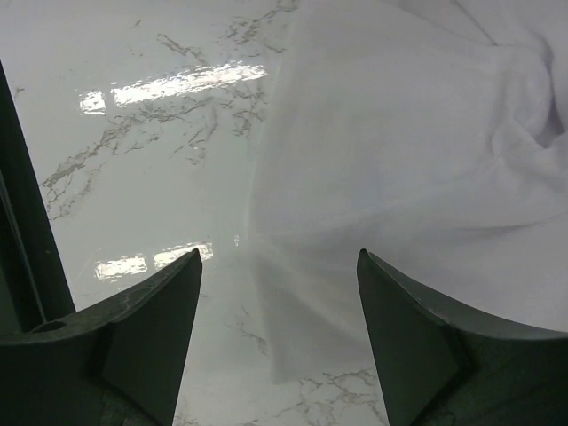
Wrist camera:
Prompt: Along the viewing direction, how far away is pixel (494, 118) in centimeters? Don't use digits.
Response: Twenty-one centimetres.

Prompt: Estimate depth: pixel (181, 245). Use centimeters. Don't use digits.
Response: Twenty-one centimetres.

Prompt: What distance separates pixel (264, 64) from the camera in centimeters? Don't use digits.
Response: Twenty centimetres.

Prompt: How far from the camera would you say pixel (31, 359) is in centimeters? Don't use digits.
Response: Five centimetres.

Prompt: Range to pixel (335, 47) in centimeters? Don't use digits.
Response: Twenty centimetres.

